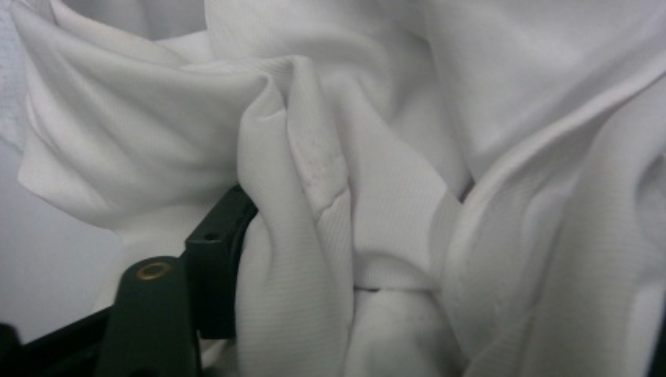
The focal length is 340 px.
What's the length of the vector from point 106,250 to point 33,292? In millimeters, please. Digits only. 42
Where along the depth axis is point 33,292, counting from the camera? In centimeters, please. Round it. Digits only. 17
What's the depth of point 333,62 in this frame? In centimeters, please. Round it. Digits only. 9
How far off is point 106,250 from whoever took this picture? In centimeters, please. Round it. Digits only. 17
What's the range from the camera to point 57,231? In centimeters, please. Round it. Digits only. 18
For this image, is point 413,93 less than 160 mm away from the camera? Yes
